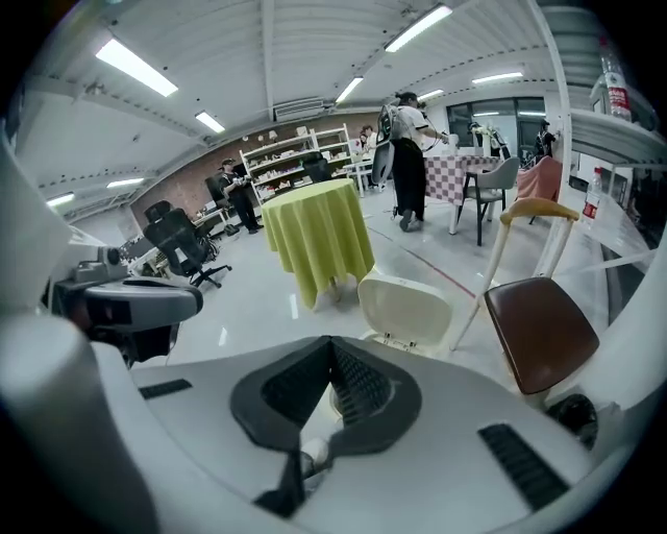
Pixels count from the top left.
So how far is the spot @ <315, 235> from the brick wall @ <197, 181> in centimeters? Just the number.

513.0

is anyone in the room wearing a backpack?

Yes, one person is.

Quick sanity check: the spot at pixel <451, 272> more than 62 cm out from the camera? (Y/N)

Y

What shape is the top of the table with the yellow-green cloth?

It looks round.

The brick wall @ <197, 181> or the spot @ <315, 235>: which one is nearer the camera?

spot @ <315, 235>

Between the spot at pixel <451, 272> and the spot at pixel <351, 220>, what's the distance in centimeters? Just the number.

86.1

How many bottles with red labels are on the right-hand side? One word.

Two

